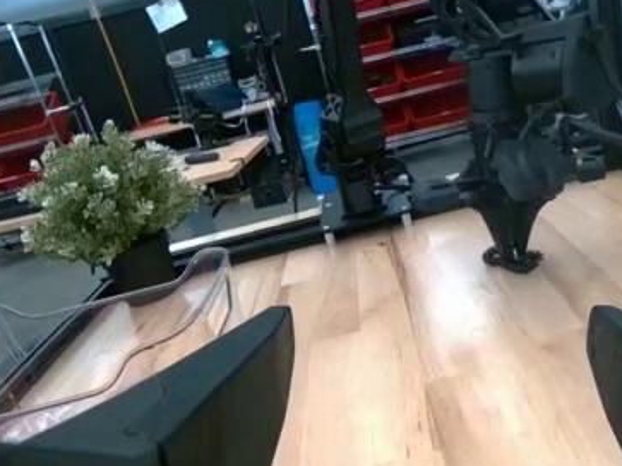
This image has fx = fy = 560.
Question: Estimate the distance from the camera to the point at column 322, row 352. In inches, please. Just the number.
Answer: 20

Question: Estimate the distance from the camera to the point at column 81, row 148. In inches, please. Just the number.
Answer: 27

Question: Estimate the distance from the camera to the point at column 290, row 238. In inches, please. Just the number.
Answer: 31

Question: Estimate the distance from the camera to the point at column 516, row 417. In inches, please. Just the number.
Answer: 14

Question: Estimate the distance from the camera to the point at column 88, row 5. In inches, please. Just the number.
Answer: 161

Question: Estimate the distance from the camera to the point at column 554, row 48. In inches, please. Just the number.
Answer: 16

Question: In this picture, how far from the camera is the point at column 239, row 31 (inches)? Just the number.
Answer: 157

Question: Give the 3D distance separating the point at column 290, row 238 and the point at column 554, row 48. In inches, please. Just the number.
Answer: 18

